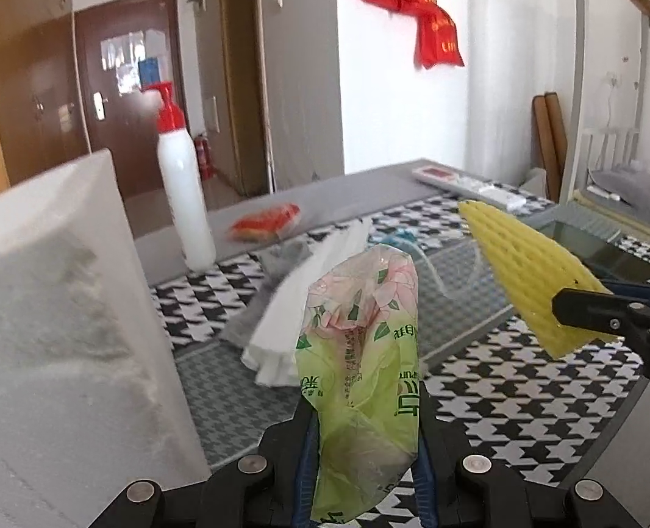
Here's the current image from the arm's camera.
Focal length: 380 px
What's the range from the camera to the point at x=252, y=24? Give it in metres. From where the picture was taken, the point at x=252, y=24 is about 2.26 meters away.
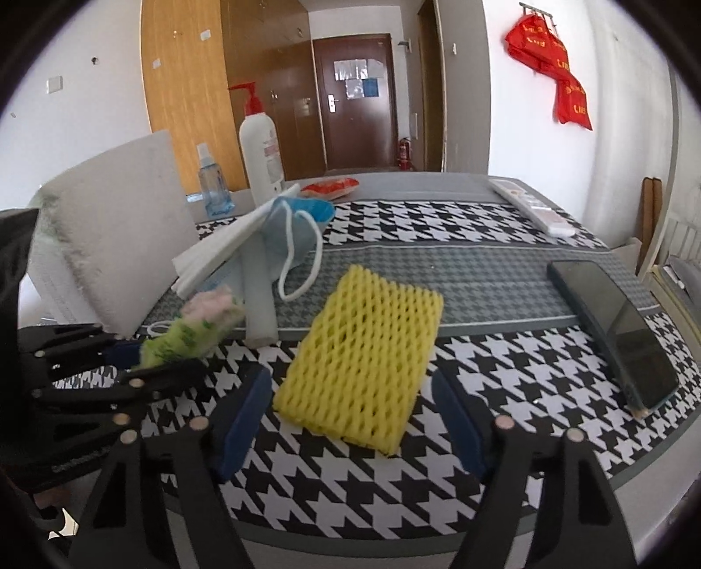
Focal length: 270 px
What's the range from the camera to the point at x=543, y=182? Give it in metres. From where the picture was taken, the point at x=543, y=182 is about 1.05 meters away.
